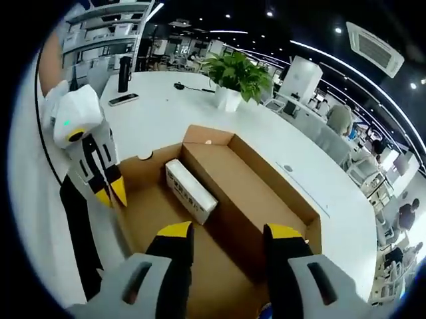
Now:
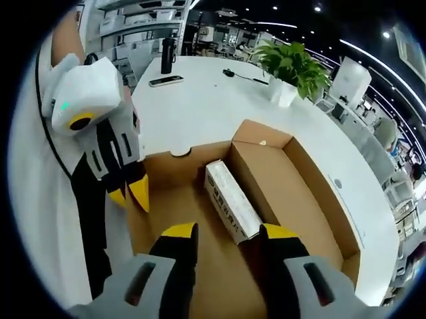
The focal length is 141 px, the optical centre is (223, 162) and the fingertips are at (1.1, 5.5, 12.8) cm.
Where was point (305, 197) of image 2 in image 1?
[256, 182]
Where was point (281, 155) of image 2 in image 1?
[227, 150]
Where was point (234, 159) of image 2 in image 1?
[187, 157]
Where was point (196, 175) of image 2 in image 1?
[159, 173]
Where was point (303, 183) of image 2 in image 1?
[252, 171]
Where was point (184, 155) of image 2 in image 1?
[148, 158]
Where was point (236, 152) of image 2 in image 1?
[187, 151]
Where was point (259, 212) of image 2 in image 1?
[215, 197]
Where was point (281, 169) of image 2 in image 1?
[226, 160]
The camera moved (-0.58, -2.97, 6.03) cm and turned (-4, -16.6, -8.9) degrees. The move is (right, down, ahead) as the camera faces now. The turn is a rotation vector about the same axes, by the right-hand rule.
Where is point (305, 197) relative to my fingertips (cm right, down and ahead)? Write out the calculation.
In image 1: (256, 182)
Lens distortion: too large to triangulate
Depth ≈ 21.4 cm
Right of the camera ≈ 14.7 cm
Down from the camera ≈ 6.1 cm
From the fingertips = (right, down, depth) − fingertips = (14.7, 6.1, 21.4) − (1.1, 5.5, 12.8) = (13.6, 0.6, 8.6) cm
Would the fingertips close on that exact spot? no
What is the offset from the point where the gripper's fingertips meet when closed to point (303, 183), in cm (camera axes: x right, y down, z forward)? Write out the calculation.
In image 1: (252, 171)
Lens distortion: too large to triangulate
Depth ≈ 24.1 cm
Right of the camera ≈ 15.8 cm
Down from the camera ≈ 4.1 cm
From the fingertips = (right, down, depth) − fingertips = (15.8, 4.1, 24.1) − (1.1, 5.5, 12.8) = (14.7, -1.4, 11.3) cm
Would the fingertips close on that exact spot? no
